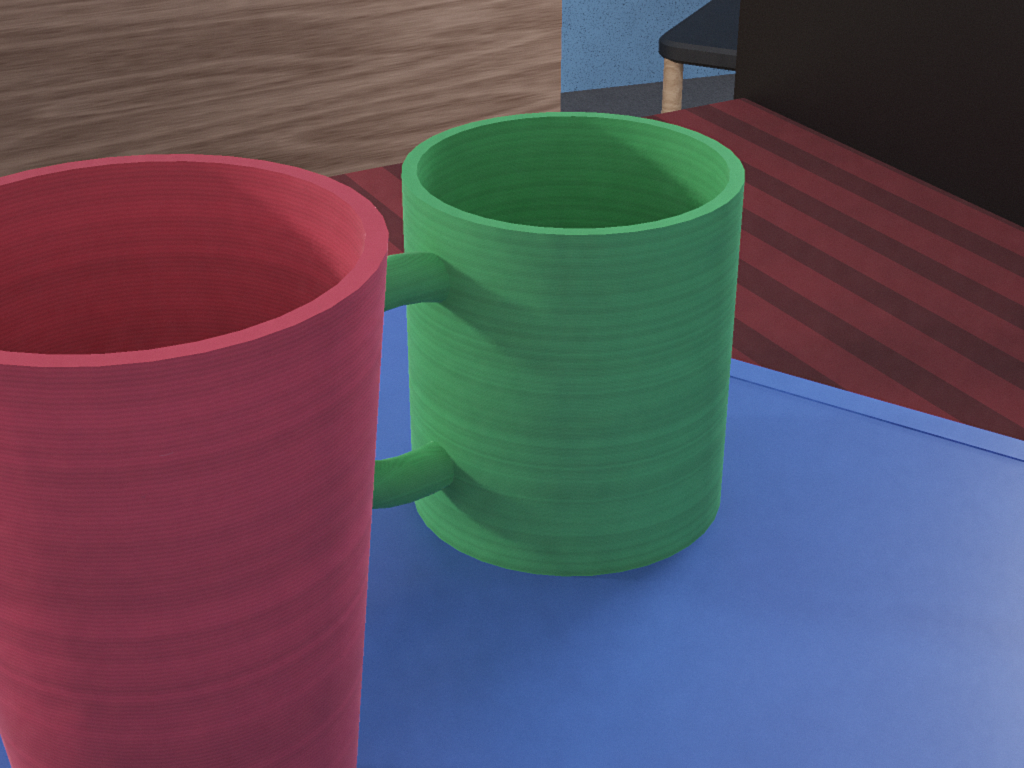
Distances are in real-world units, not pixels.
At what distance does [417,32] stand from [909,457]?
0.975m

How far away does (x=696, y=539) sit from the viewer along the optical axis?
1.102 ft

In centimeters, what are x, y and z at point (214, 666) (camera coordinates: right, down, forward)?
(-3.8, 3.7, 20.2)

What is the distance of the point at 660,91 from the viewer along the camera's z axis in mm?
3477

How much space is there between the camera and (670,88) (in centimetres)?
224.4

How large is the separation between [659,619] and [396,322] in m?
0.146

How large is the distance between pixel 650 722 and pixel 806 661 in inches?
1.41

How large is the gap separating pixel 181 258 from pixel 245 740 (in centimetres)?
7.3

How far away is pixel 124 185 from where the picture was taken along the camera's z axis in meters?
0.231

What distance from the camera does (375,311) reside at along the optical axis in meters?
0.200

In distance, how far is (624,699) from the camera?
0.952 ft

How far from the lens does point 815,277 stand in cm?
83.8

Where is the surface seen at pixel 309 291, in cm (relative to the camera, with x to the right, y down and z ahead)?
(-3.0, -1.4, 23.0)

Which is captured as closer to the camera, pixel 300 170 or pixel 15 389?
pixel 15 389

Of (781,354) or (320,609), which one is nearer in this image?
(320,609)

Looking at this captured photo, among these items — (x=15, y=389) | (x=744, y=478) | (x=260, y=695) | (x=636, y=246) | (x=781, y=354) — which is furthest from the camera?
(x=781, y=354)

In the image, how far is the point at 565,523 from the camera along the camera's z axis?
318mm
